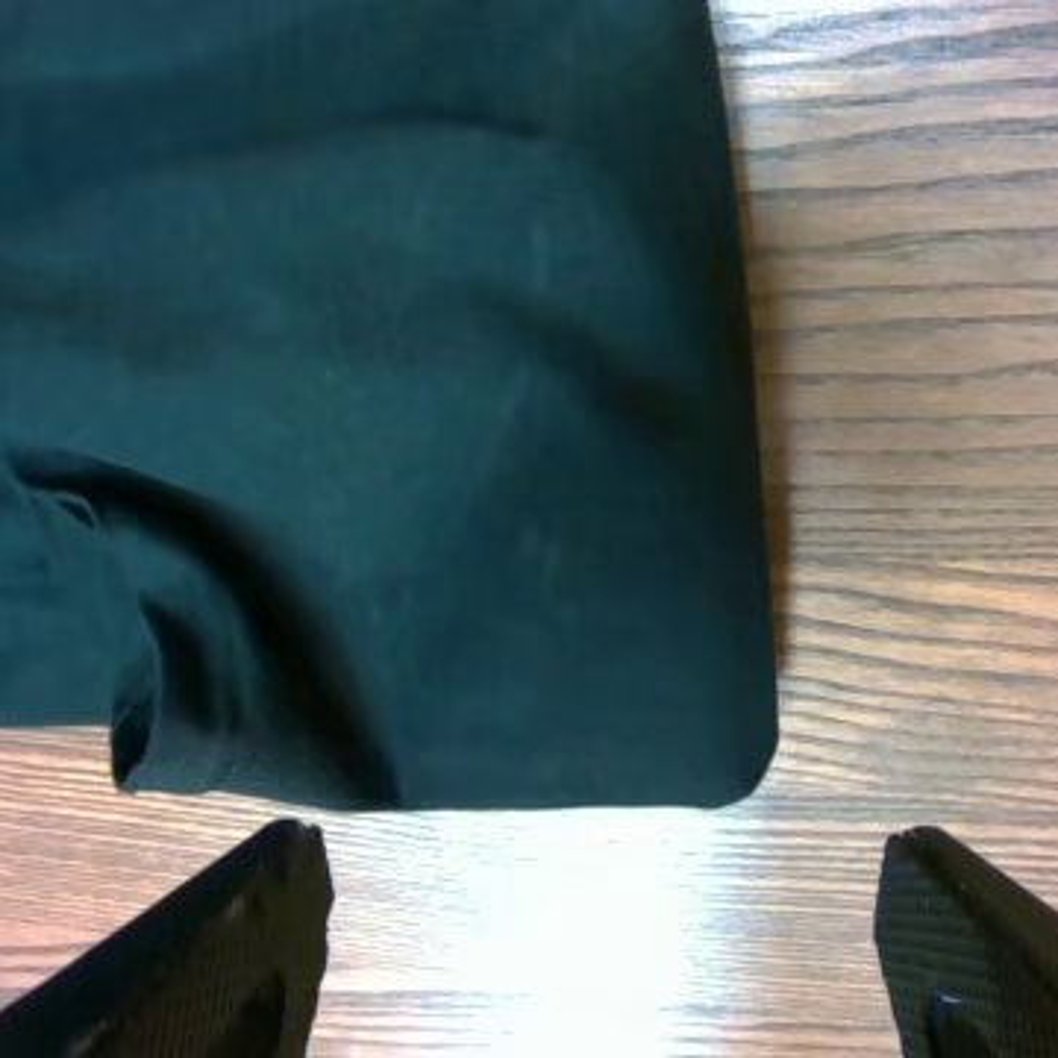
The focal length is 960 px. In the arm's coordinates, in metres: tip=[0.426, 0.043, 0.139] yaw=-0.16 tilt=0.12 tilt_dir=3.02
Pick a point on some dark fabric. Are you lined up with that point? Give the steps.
Dark fabric: at (213, 442)
Where the gripper would land: (675, 420)
Offset right in the image ≈ -0.117 m
Offset up in the image ≈ -0.011 m
Image right, in the arm's axes = (cos(yaw), sin(yaw)) = (cos(-0.16), sin(-0.16)) = (0.987, -0.159)
Image up, in the arm's axes = (-sin(yaw), cos(yaw)) = (0.159, 0.987)
Move = offset right × image right + offset up × image up = -0.117 × (0.987, -0.159) + (-0.011) × (0.159, 0.987) = (-0.117, 0.008) m
New position = tip + move = (0.426, 0.043) + (-0.117, 0.008) = (0.309, 0.051) m
Distance to move = √((-0.117)² + 0.008²) = 0.117 m
Lined up (within 0.02 m)? 0.117 ≥ 0.02, so no
